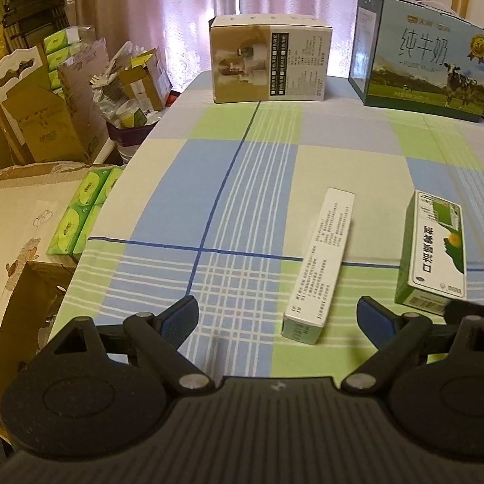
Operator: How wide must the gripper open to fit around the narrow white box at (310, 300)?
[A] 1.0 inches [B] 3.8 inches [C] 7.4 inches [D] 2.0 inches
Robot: A
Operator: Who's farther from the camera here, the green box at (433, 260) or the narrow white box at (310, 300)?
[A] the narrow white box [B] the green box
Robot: B
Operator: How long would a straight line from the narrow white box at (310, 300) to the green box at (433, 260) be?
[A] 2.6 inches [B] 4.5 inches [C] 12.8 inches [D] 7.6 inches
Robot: B
